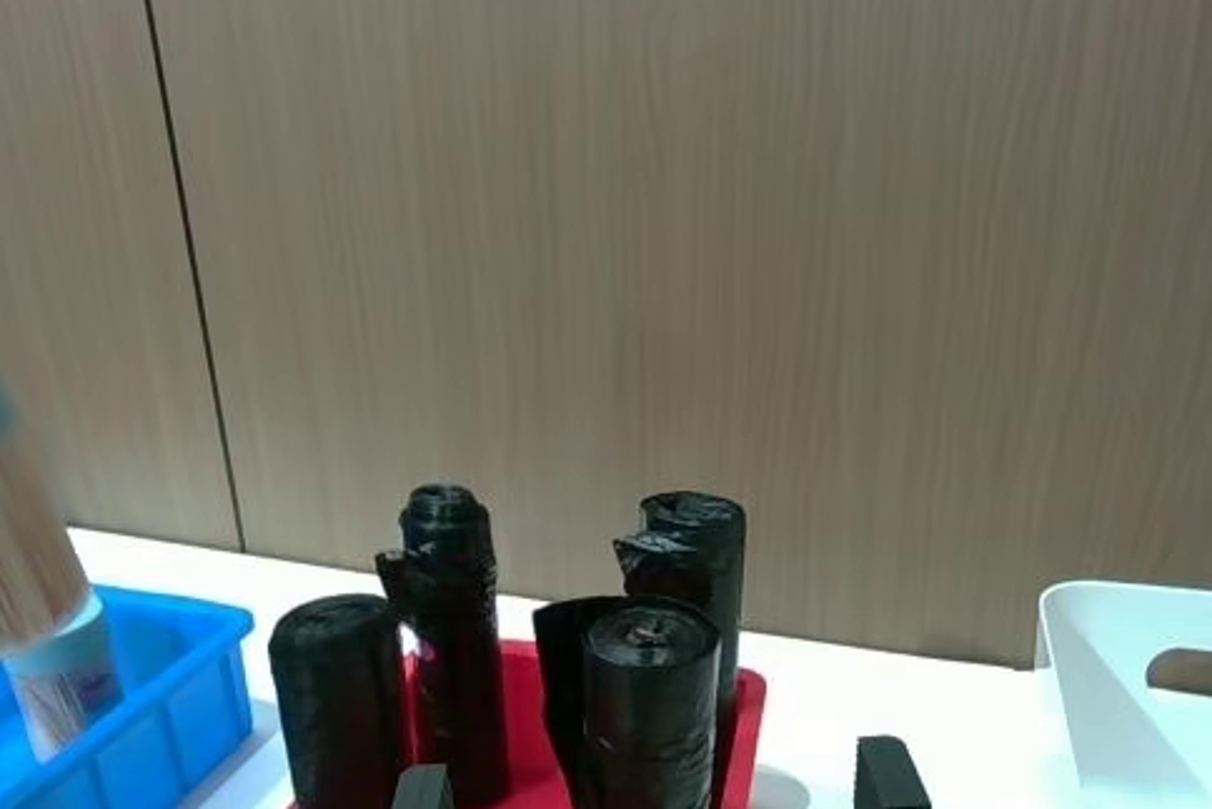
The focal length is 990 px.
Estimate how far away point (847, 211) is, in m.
0.542
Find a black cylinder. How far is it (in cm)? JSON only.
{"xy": [331, 649], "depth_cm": 33.0}
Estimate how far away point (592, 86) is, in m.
0.560
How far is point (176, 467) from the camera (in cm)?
75.7
